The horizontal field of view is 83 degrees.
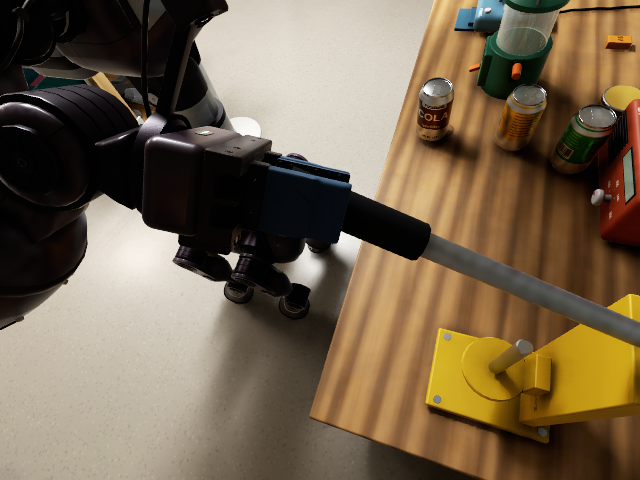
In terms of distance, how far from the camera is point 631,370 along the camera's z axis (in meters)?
0.282

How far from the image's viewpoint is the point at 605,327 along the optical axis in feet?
0.852

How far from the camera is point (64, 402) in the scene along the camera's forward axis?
61.87 inches

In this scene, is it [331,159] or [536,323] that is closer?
[536,323]

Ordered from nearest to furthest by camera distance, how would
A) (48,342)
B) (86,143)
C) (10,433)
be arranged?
1. (86,143)
2. (10,433)
3. (48,342)

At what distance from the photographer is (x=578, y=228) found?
2.110 feet

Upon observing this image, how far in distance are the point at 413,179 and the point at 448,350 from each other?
34.9cm

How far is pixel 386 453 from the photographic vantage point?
1293 mm

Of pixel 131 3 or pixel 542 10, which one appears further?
pixel 542 10

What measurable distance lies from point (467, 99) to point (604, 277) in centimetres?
46.9

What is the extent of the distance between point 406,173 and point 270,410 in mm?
1109

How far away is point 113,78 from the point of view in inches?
91.50

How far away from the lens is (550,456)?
1.621 feet

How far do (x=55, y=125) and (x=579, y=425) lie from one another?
2.209ft

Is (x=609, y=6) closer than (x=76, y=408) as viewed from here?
Yes

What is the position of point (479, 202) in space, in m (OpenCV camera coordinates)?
(0.307, -0.072, 0.700)

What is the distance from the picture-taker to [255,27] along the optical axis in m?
2.745

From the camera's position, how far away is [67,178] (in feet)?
0.696

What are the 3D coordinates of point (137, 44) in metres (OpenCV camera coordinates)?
(-0.292, -0.313, 0.582)

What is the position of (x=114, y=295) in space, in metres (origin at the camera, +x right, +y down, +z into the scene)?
(-1.014, 0.274, 1.794)

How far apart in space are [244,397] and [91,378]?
719 mm

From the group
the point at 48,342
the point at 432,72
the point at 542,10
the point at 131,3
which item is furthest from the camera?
the point at 48,342

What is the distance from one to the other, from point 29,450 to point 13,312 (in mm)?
1757
